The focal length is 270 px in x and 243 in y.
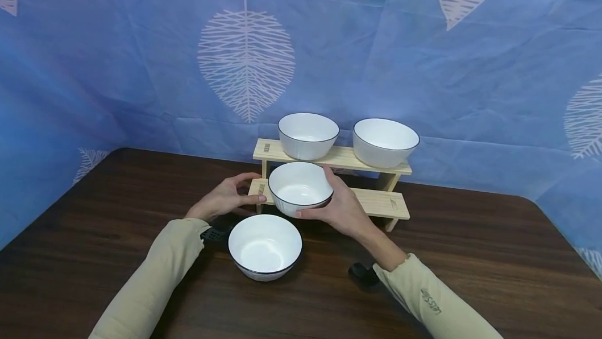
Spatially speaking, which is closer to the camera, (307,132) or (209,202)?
(209,202)

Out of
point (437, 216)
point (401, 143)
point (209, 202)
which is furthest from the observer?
point (437, 216)

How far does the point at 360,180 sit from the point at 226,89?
37.2 centimetres

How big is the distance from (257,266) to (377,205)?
0.24 meters

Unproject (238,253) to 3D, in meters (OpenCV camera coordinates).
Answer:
(-0.101, 0.151, 0.438)

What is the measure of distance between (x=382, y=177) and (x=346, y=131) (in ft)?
0.49

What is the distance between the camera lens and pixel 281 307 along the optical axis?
405 millimetres

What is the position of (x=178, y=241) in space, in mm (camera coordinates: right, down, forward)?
(-173, 113, 370)

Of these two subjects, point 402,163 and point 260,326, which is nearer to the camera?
point 260,326

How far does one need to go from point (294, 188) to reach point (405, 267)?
0.22m

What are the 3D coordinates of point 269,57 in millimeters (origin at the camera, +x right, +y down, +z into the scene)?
(-52, -208, 448)

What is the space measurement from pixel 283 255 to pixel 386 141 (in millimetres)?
281

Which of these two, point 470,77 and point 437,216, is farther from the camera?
point 437,216

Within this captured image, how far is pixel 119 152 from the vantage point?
631 mm

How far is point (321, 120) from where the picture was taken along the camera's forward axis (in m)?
0.50

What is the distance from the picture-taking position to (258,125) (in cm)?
56.0

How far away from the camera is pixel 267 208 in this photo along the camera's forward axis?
1.826 ft

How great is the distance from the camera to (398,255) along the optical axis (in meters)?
0.37

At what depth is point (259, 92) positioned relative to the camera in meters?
0.50

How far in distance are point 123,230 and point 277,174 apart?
0.30 m

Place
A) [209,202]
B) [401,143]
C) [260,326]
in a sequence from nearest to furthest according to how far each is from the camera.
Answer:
1. [260,326]
2. [209,202]
3. [401,143]

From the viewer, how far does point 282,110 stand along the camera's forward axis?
534mm

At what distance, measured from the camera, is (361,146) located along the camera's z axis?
494 mm
